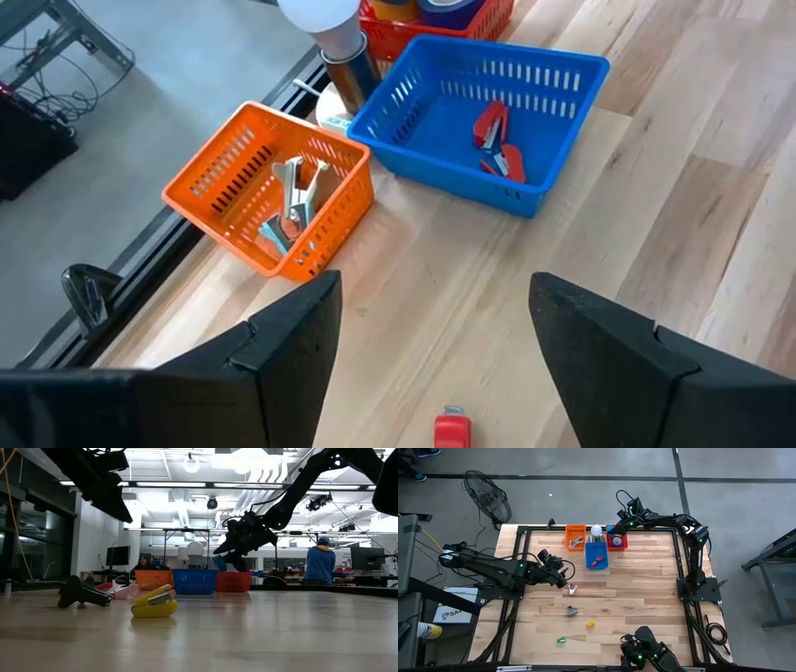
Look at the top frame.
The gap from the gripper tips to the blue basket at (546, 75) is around 24.1 centimetres.
